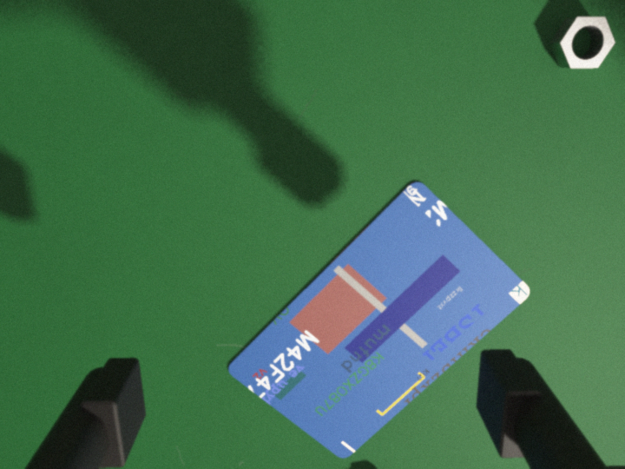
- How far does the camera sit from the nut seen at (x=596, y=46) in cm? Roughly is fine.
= 15
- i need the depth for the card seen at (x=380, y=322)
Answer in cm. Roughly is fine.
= 18
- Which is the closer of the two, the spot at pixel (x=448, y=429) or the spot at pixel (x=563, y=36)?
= spot at pixel (x=563, y=36)
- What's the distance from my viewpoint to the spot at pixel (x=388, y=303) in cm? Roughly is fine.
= 18
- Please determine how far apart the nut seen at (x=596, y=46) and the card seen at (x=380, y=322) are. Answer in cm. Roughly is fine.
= 10
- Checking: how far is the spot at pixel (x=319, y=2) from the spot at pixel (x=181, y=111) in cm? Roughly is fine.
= 5
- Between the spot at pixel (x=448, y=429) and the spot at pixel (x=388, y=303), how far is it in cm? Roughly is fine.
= 5
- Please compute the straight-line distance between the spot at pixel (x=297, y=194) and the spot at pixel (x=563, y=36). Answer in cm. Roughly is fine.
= 8
